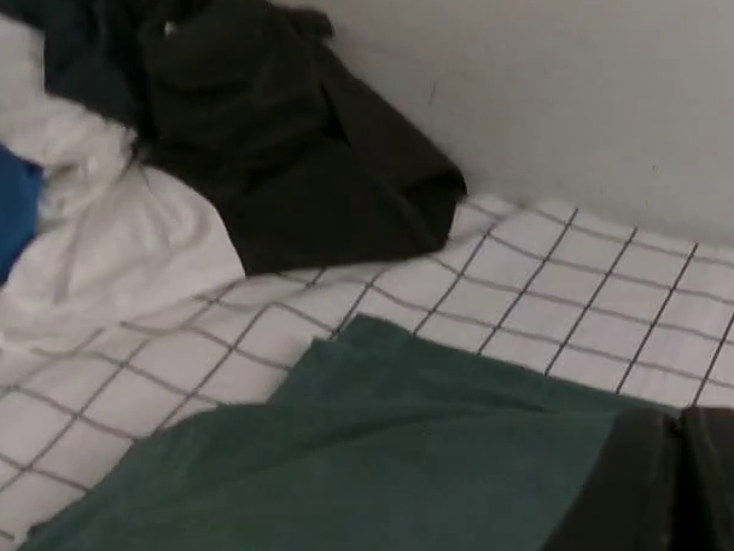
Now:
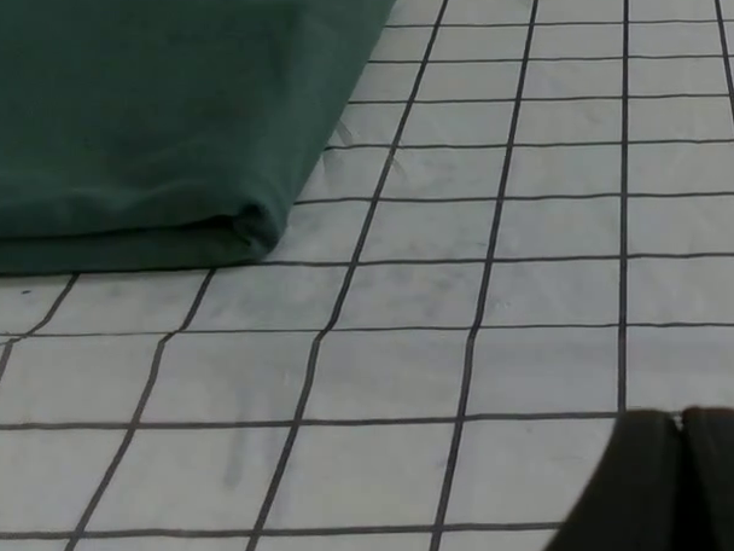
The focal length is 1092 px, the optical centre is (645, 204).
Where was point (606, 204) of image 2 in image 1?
out of view
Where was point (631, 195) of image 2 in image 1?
out of view
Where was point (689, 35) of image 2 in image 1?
out of view
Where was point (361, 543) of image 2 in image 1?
out of view
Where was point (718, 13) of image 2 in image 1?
out of view
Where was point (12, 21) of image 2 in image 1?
[488, 480]
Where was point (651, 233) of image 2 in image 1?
out of view
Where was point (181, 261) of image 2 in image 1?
out of view
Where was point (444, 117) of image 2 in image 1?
out of view
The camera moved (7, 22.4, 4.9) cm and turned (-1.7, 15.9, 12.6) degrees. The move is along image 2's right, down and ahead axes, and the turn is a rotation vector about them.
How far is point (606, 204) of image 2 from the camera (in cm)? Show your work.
In image 1: out of view, so can't triangulate
Depth ≈ 40.4 cm
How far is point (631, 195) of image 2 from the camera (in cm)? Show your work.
In image 1: out of view, so can't triangulate
Depth ≈ 40.8 cm
